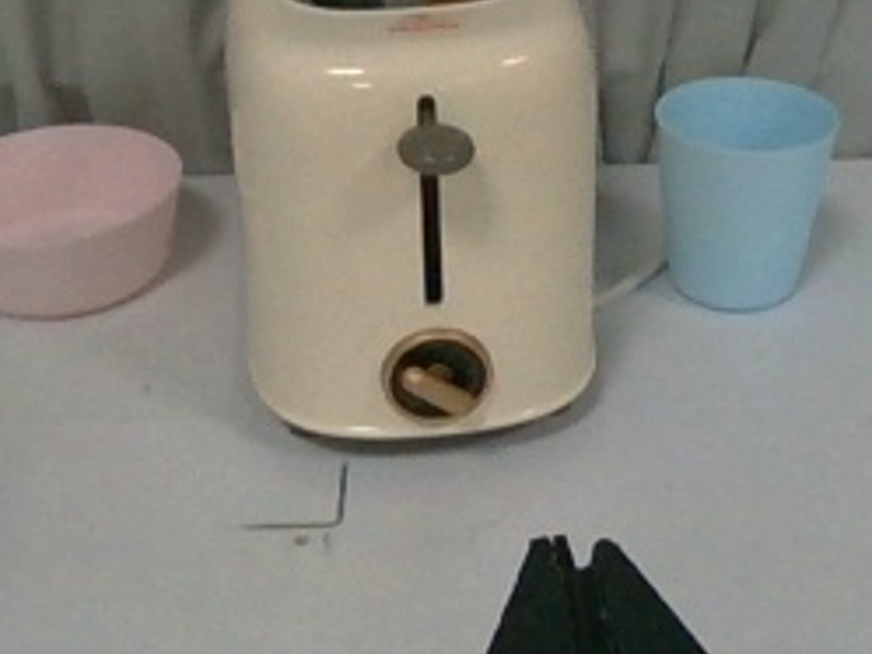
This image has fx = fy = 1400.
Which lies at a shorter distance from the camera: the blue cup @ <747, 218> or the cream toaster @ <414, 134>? The cream toaster.
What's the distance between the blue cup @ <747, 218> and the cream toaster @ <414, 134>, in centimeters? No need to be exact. 20 cm.
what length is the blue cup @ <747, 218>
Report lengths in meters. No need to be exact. 0.10 m.
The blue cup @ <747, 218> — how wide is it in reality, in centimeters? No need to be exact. 7 cm.
